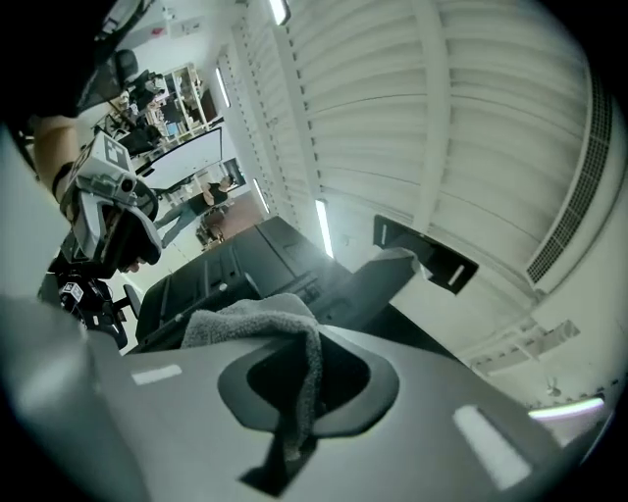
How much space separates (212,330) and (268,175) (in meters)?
4.645

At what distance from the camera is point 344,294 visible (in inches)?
8.41

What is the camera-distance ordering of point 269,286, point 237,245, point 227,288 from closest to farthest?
point 227,288
point 269,286
point 237,245

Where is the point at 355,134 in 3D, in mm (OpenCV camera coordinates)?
(423, -1225, 1289)

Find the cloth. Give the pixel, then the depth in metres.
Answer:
[256, 320], 0.086 metres

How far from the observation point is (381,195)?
1504 mm

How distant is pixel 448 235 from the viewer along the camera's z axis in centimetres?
107.5

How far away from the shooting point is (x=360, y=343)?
75mm

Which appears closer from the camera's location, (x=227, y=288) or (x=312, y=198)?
(x=227, y=288)

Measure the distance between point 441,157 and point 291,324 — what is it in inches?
51.57

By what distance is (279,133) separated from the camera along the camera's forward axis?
2.357m

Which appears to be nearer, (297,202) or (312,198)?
(312,198)

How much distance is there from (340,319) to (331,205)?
237.2 cm

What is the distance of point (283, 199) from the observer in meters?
3.736

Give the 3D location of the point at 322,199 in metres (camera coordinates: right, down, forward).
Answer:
(0.088, -0.650, 1.788)

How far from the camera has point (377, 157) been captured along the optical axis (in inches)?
49.83

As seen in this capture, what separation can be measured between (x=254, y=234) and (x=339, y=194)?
1775mm

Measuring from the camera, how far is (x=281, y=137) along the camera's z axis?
7.842ft
